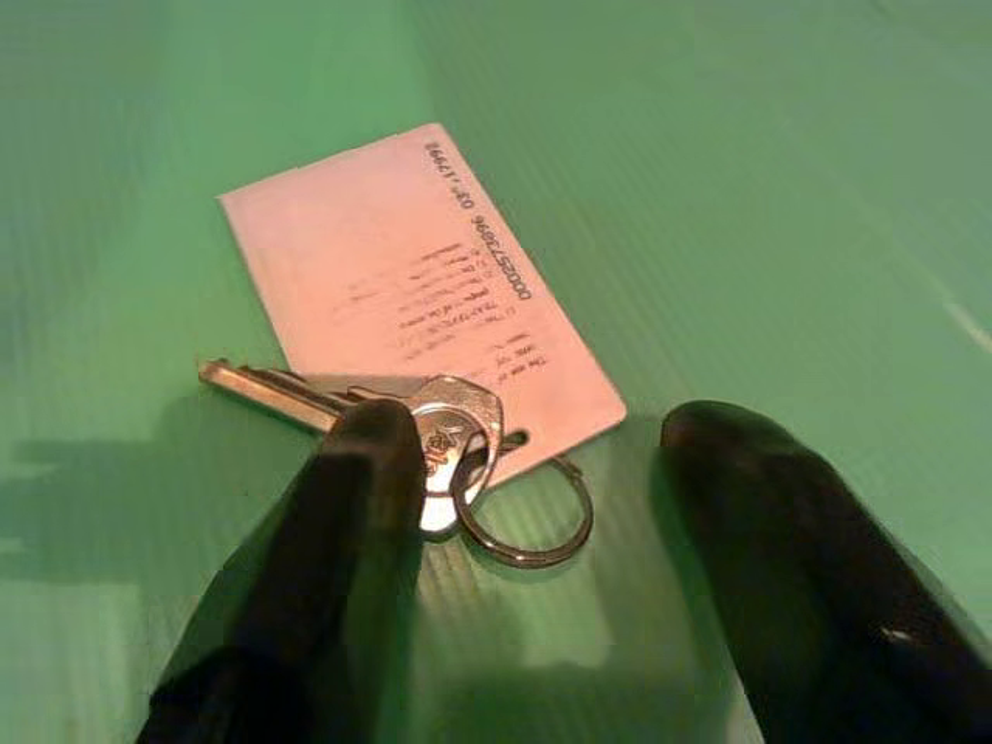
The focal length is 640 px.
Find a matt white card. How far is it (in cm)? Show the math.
Pixel: (391, 272)
Edges: (323, 373), (519, 244)
Size in pixels = sqrt((519 - 323)**2 + (373 - 244)**2) = 235 px
Physical size ~ 4.6 cm
Depth = focal length * physical size / size in pixels = 640 * 4.6 / 235 = 12.5 cm
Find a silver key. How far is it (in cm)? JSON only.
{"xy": [453, 409], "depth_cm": 11.0}
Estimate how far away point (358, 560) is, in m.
0.069
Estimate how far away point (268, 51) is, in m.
0.152
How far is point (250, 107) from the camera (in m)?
0.145
